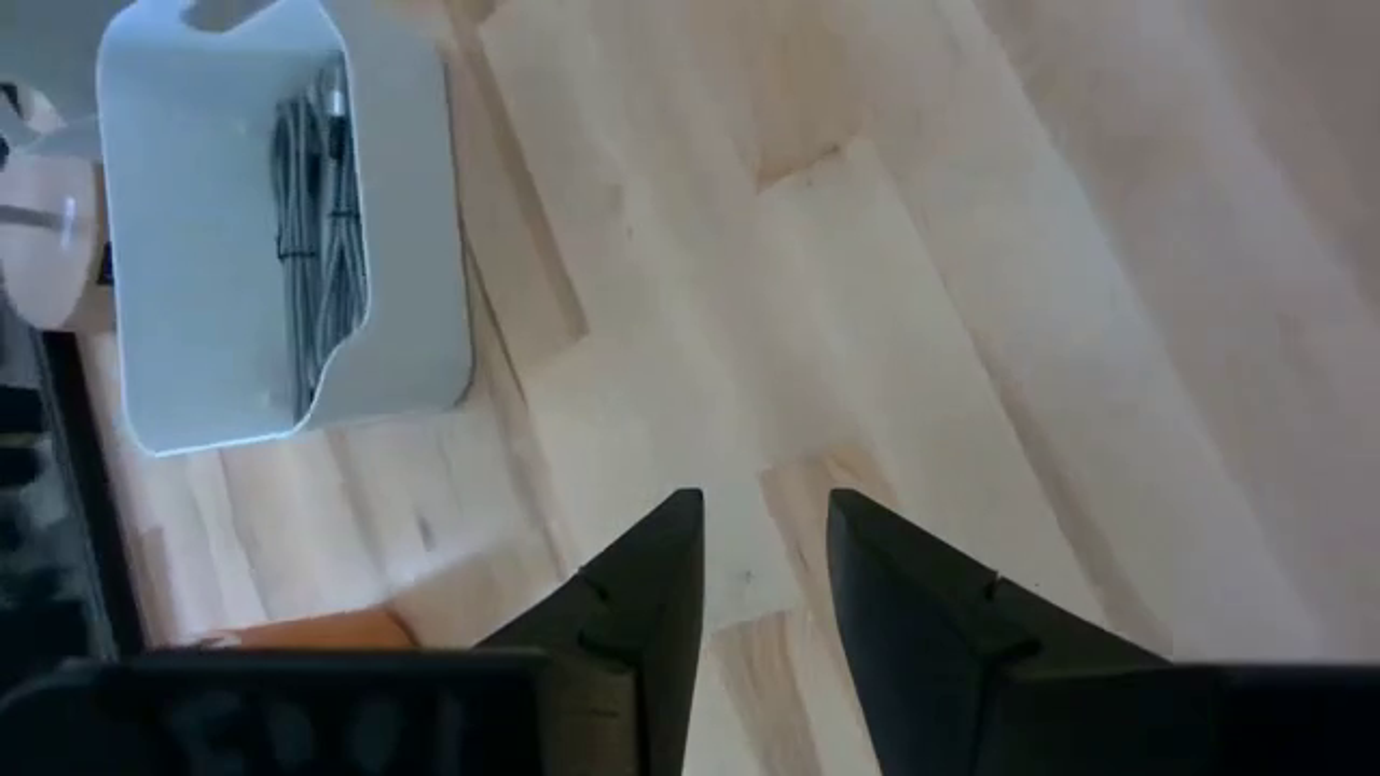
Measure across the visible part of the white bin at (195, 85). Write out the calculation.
Real size ~ 15.3 cm
Opposite edges: (111, 231), (455, 201)
Size in pixels = sqrt((455 - 111)**2 + (231 - 201)**2) = 345 px
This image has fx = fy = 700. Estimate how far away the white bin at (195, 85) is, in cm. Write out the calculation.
Distance from the camera = focal length * real size / size in pixels = 700 * 15.3 / 345 = 31.0 cm
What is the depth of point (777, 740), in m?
0.255
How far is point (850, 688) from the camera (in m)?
0.242
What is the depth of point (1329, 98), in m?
0.180
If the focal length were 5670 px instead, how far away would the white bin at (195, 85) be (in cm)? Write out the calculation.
Distance from the camera = focal length * real size / size in pixels = 5670 * 15.3 / 345 = 251.5 cm
